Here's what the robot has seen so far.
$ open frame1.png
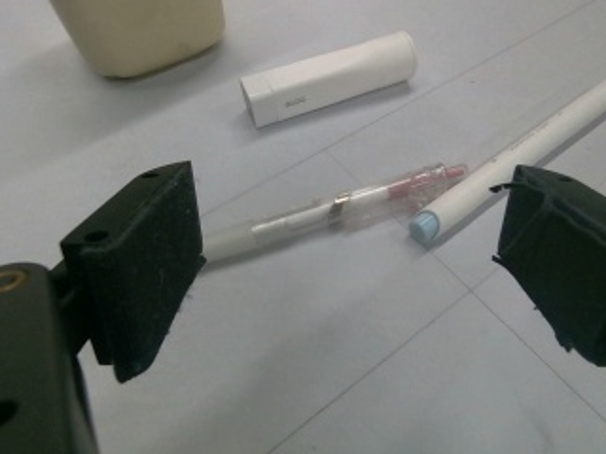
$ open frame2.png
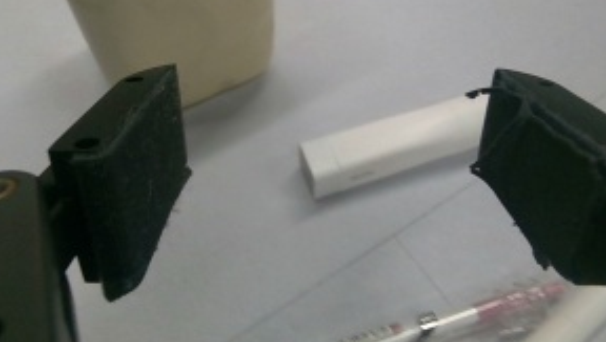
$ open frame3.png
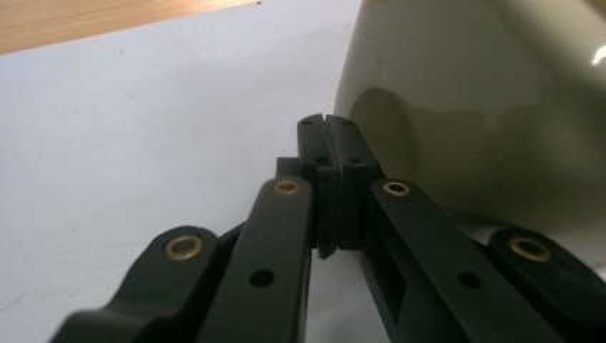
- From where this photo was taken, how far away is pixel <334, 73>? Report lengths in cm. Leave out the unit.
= 17.7
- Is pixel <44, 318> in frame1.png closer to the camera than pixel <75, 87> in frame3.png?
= Yes.
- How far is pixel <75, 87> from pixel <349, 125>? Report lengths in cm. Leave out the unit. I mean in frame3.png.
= 14.2
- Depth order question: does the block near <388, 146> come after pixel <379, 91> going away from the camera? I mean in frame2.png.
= No.
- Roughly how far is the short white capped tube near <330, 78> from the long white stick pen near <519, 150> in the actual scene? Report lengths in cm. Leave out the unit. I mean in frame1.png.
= 9.3
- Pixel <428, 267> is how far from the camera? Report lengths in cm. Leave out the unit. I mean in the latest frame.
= 5.6
